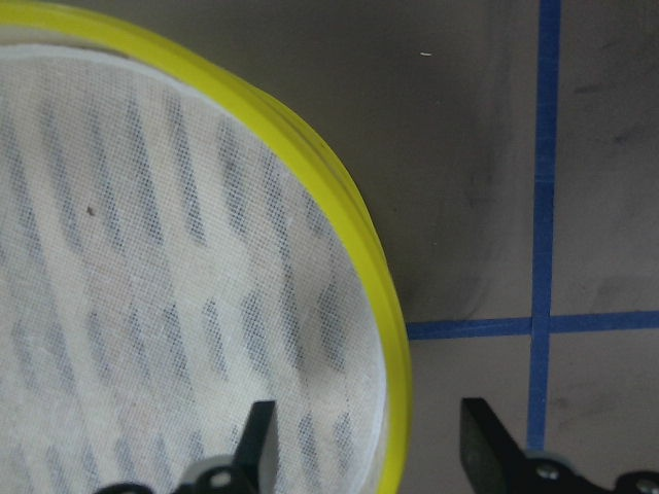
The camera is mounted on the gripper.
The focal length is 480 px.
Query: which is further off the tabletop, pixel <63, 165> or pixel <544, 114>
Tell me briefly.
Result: The one that's higher is pixel <63, 165>.
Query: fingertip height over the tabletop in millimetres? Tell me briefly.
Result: To bring its tips level with the tabletop, the hand must descend 97 mm.
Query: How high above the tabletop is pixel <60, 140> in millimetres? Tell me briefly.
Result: Measured up from the tabletop, pixel <60, 140> is at 86 mm.
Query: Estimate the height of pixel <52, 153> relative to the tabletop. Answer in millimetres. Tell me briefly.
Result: Pixel <52, 153> is 85 mm above the tabletop.
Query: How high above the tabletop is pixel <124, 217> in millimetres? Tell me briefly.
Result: Pixel <124, 217> is 84 mm above the tabletop.
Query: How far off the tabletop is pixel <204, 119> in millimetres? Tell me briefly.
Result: Relative to the tabletop, the height of pixel <204, 119> is 90 mm.
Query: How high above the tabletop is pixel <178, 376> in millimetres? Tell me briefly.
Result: Pixel <178, 376> is 84 mm above the tabletop.
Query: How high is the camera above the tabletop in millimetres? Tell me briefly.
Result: The lens's height over the tabletop is 240 mm.
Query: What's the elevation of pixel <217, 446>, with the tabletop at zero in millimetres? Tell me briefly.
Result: Measured up from the tabletop, pixel <217, 446> is at 84 mm.
